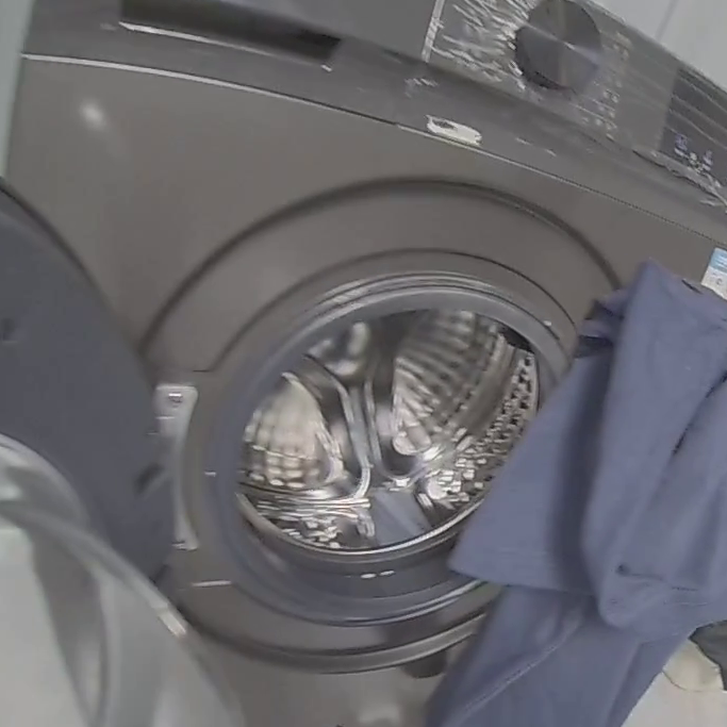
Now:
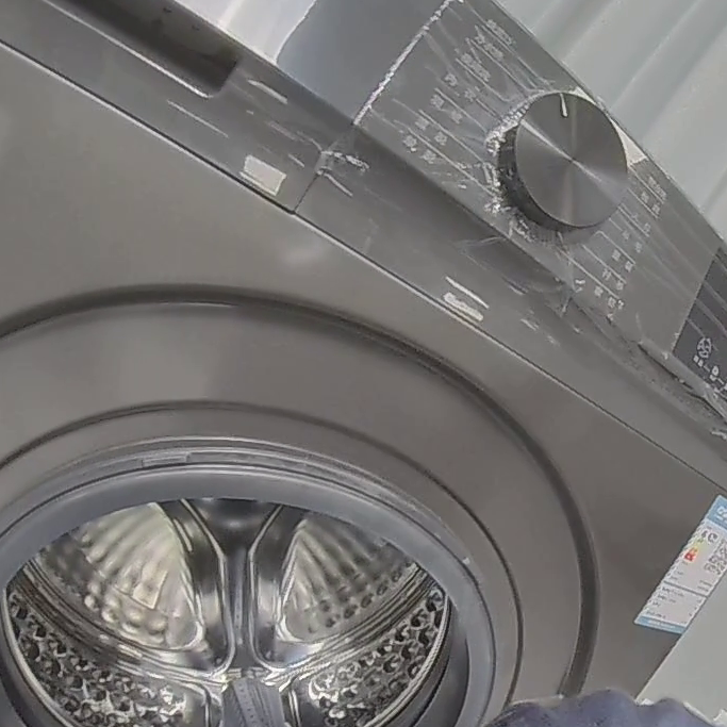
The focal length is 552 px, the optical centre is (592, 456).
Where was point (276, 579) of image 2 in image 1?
[389, 405]
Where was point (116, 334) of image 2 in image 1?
[300, 228]
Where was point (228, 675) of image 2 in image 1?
[367, 494]
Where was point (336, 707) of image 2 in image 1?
[457, 494]
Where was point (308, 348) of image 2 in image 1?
[421, 204]
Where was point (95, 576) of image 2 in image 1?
[254, 448]
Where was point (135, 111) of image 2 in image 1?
[279, 87]
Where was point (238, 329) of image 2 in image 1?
[377, 204]
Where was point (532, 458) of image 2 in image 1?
[577, 244]
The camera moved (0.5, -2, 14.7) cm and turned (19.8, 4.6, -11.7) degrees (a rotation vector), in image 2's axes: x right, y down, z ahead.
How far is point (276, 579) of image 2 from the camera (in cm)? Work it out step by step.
In image 1: (389, 405)
Lens distortion: too large to triangulate
Depth ≈ 52.8 cm
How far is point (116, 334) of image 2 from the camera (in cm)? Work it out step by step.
In image 1: (300, 228)
Lens distortion: too large to triangulate
Depth ≈ 17.0 cm
